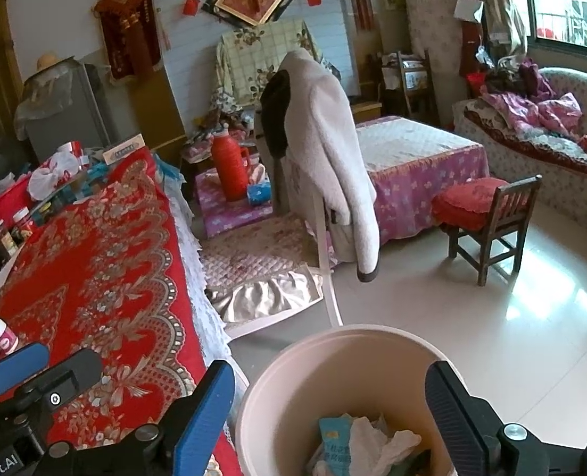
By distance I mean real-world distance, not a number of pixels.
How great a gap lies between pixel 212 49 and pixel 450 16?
2194 mm

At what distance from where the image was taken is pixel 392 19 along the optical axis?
2.81 m

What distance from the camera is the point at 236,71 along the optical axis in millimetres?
2543

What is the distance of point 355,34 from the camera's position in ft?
9.25

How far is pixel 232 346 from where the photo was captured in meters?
1.30

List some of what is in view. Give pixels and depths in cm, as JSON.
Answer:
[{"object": "pale pink bin", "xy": [354, 341], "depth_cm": 41.0}]

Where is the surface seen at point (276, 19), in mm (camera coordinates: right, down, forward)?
(-203, -2018, 2528)

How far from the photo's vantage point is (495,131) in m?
1.92

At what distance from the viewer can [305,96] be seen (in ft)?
2.24

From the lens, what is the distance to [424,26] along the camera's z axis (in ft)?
8.52

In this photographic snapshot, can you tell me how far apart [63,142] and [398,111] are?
286.5 centimetres

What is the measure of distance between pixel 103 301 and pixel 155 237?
7.72 inches

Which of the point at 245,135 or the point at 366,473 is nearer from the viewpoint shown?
the point at 366,473

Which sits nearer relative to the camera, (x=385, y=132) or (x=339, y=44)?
(x=385, y=132)

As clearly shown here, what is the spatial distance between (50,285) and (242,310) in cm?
53.8

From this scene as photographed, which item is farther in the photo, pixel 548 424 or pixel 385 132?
pixel 385 132

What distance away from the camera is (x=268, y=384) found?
383 millimetres

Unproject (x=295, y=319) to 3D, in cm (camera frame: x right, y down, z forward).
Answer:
(0.7, 34.4, 137.0)
